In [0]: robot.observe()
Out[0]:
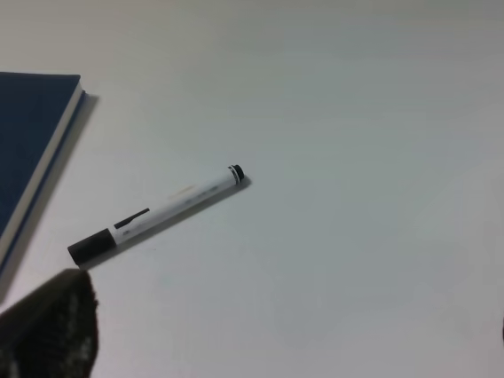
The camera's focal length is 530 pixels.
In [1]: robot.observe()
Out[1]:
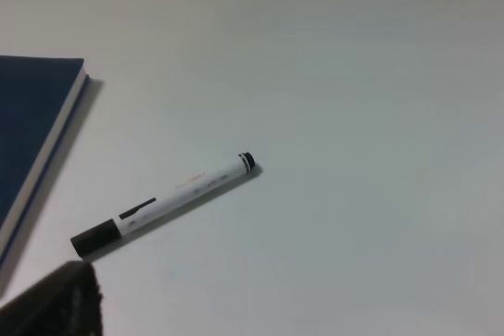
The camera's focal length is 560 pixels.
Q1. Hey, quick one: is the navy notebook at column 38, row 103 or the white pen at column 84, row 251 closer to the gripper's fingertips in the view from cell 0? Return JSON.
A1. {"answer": "white pen"}

